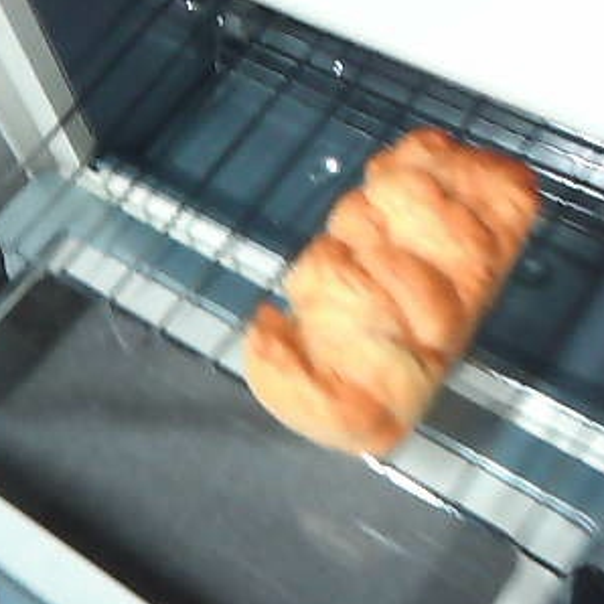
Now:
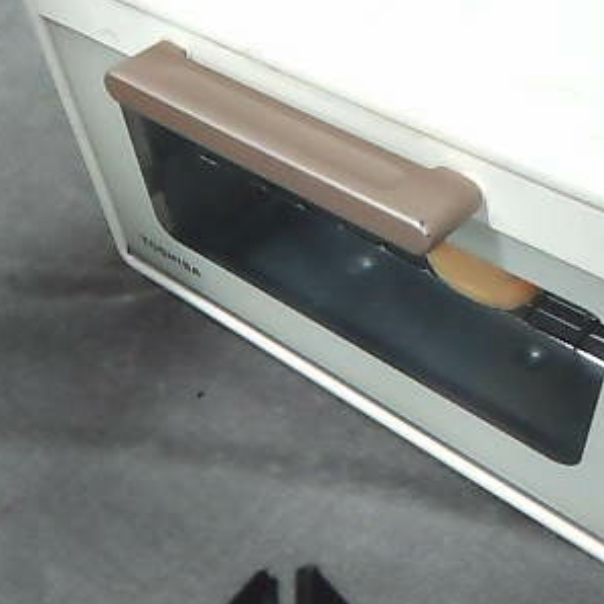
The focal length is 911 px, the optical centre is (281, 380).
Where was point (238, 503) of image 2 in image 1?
[203, 473]
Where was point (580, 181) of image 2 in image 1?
out of view
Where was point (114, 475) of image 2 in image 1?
[57, 451]
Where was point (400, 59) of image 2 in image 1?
out of view
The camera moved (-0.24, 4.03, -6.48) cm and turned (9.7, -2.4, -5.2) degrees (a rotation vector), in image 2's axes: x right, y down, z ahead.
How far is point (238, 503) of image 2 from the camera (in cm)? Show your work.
In image 1: (203, 473)
Lens distortion: small
Corrected for the turn = (203, 473) rotated by (-9.7, 2.4, 5.2) degrees = (224, 626)
Disparity in y = 626 − 503 = 123 px
Pixels from centre = 626 − 380 = 246 px
Depth = (focal length × move down − pixels from centre × move ahead) / disparity = (911 × 4.03 − 246 × (-6.48)) / 123 = (3671.33 − (-1594.08)) / 123 = 5265.41 / 123 = 42.8 cm
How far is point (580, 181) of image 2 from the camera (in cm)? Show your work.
In image 1: out of view, so can't triangulate
Depth ≈ 24.3 cm
